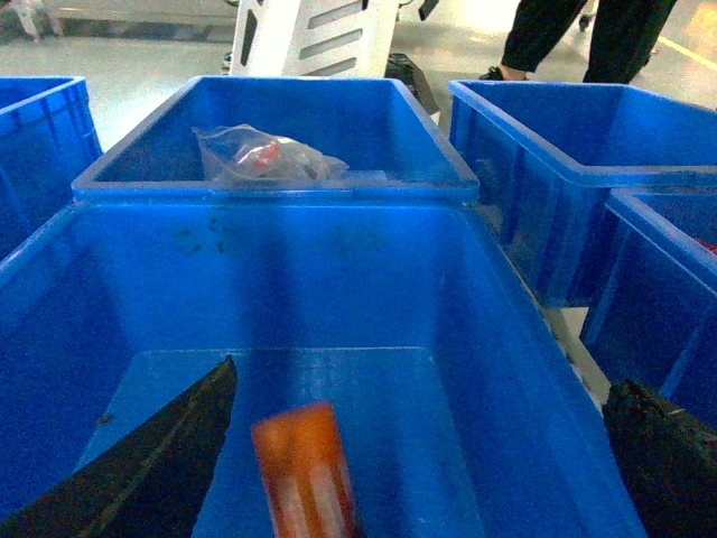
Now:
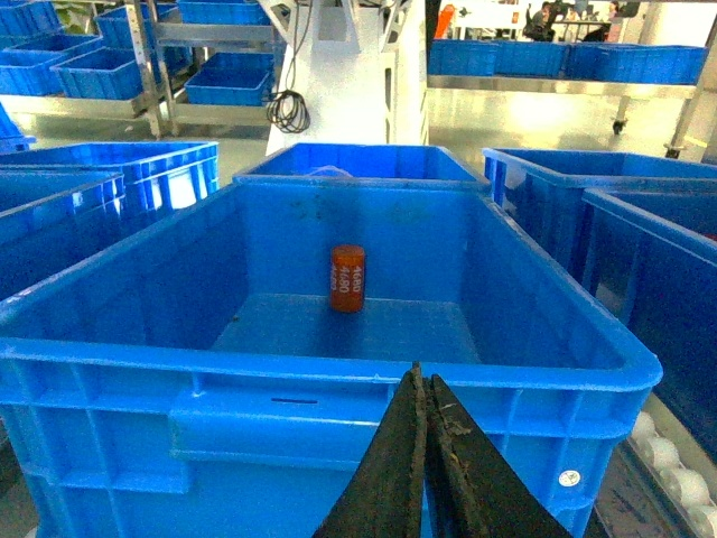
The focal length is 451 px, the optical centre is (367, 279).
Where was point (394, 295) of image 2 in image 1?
[343, 342]
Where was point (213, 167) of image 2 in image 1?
[85, 114]
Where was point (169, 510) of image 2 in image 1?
out of view
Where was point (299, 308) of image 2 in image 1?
hidden
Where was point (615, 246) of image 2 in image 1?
[655, 289]
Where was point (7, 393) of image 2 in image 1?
out of view
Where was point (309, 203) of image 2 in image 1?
[203, 230]
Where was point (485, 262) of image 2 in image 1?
[479, 343]
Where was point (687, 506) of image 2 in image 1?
out of view
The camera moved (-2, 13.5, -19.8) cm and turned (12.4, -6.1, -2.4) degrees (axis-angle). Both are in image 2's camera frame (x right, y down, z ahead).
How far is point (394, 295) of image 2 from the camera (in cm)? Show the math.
In image 1: (343, 342)
Lens distortion: small
Corrected for the turn = (343, 342) rotated by (-12.4, 6.1, 2.4) degrees = (386, 446)
Disparity in y = 446 - 295 = 151 px
Pixels from centre = 446 - 279 = 167 px
Depth = (focal length * move down - pixels from centre * move ahead) / disparity = (451 * 13.5 - 167 * (-19.8)) / 151 = (6088.5 - (-3306.6)) / 151 = 9395.1 / 151 = 62.2 cm
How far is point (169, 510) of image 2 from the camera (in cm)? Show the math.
In image 1: out of view, so can't triangulate
Estimated depth ~ 23.2 cm
